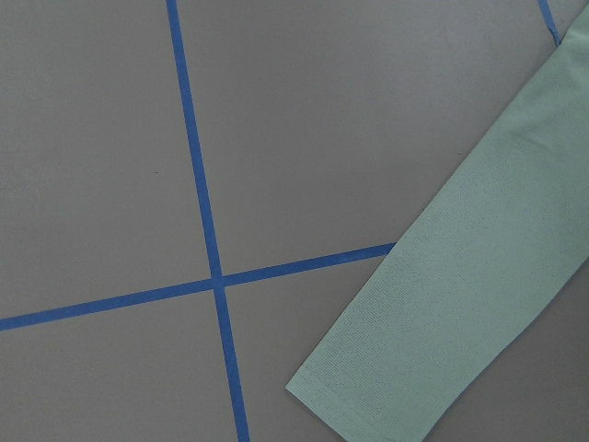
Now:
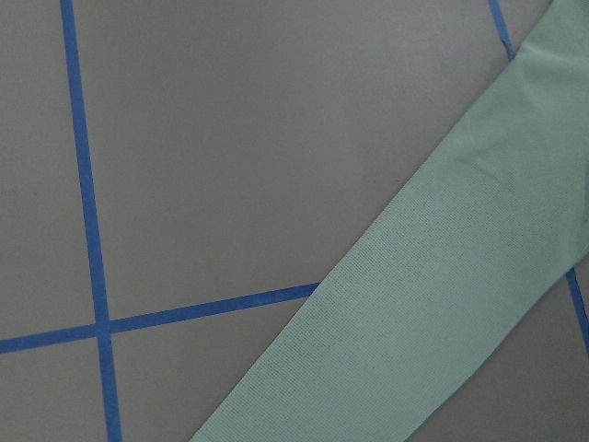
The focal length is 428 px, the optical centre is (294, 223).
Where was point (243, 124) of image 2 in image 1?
[324, 109]
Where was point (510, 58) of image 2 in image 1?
[557, 44]
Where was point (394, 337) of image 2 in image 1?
[463, 288]
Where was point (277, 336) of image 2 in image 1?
[362, 288]
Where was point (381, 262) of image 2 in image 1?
[449, 224]
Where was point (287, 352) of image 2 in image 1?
[371, 301]
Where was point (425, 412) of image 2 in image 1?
[493, 353]
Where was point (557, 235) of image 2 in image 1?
out of view
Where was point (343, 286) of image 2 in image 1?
[417, 245]
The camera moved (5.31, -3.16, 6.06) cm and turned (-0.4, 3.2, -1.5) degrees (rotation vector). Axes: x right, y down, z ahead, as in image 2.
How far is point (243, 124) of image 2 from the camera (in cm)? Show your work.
Same point in image 1: (324, 109)
Lens distortion: small
Corrected for the turn = (324, 109) rotated by (0.4, -3.2, 1.5) degrees = (303, 107)
Shift in x = 303 - 243 = 60 px
Pixels from centre = 303 - 294 = 9 px
Depth = (focal length * move right - pixels from centre * move ahead) / shift = (428 * 5.31 - 9 * 6.06) / 60 = (2272.68 - 54.54) / 60 = 2218.14 / 60 = 37.0 cm
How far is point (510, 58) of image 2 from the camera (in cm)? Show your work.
Same point in image 1: (557, 44)
Lens distortion: small
Corrected for the turn = (557, 44) rotated by (0.4, -3.2, 1.5) degrees = (530, 53)
Shift in x = 530 - 510 = 20 px
Pixels from centre = 530 - 294 = 236 px
Depth = (focal length * move right - pixels from centre * move ahead) / shift = (428 * 5.31 - 236 * 6.06) / 20 = (2272.68 - 1430.16) / 20 = 842.52 / 20 = 42.1 cm
